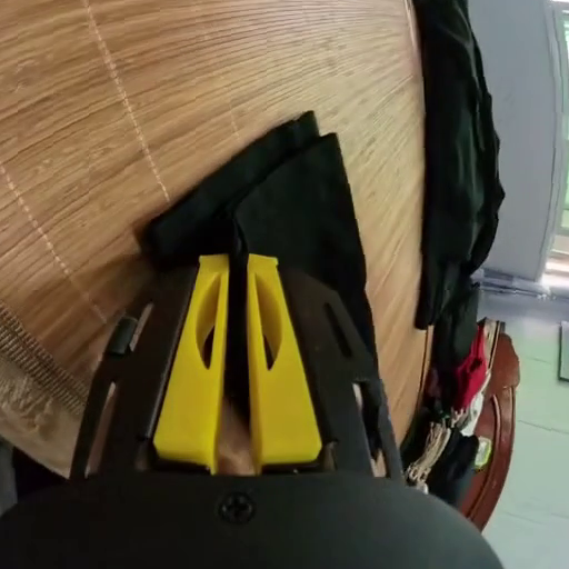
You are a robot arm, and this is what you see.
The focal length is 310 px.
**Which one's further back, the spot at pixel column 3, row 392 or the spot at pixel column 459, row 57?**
The spot at pixel column 459, row 57.

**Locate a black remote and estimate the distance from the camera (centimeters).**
Not in the image.

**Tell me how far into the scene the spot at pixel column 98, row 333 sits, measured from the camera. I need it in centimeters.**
15cm.

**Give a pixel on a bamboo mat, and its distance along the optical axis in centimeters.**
column 65, row 9, 8cm

